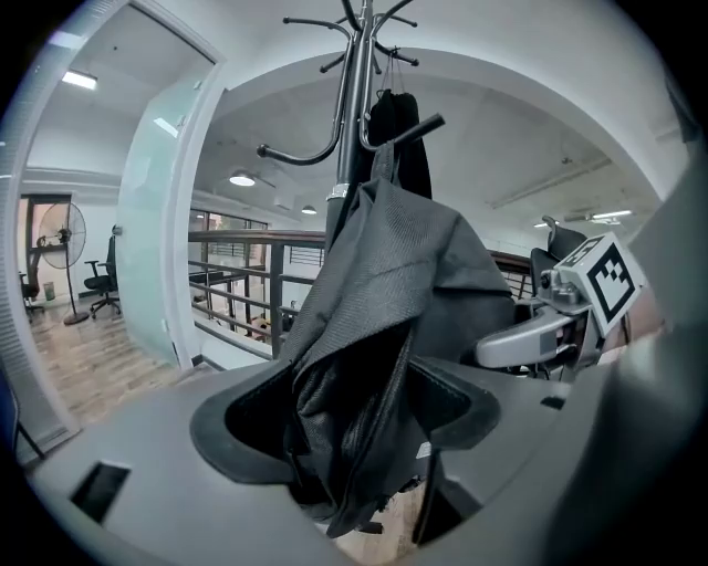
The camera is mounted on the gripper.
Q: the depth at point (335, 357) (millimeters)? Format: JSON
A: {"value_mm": 86}
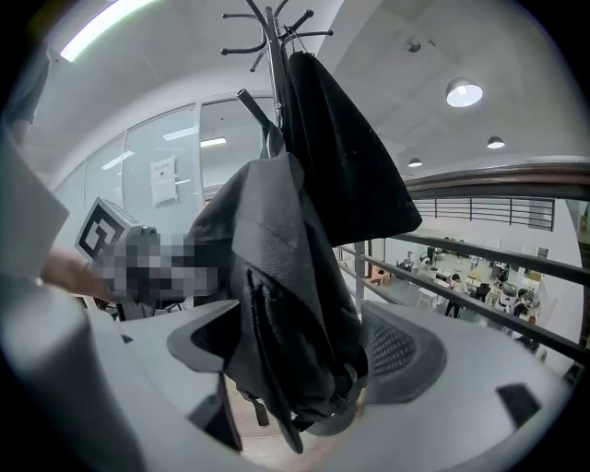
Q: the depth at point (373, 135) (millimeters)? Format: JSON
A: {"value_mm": 124}
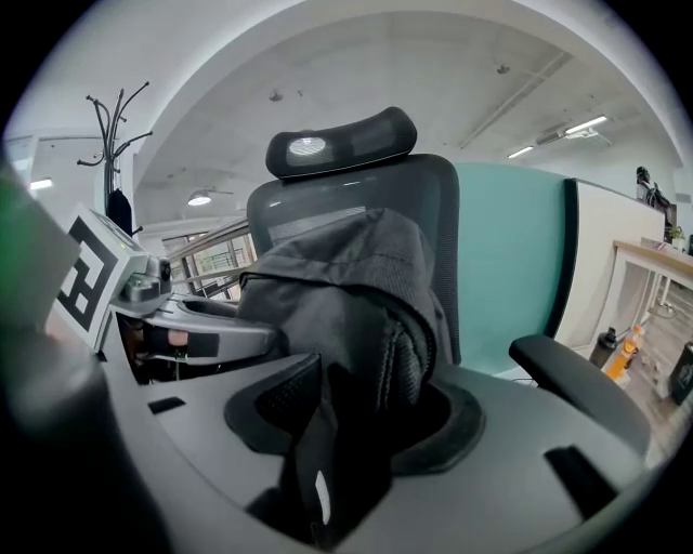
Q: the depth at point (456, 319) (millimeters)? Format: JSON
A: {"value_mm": 307}
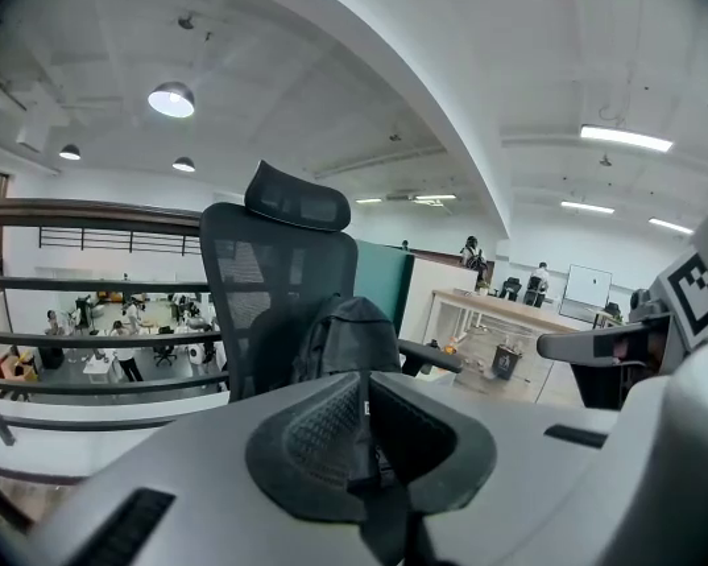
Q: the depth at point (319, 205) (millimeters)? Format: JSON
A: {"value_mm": 603}
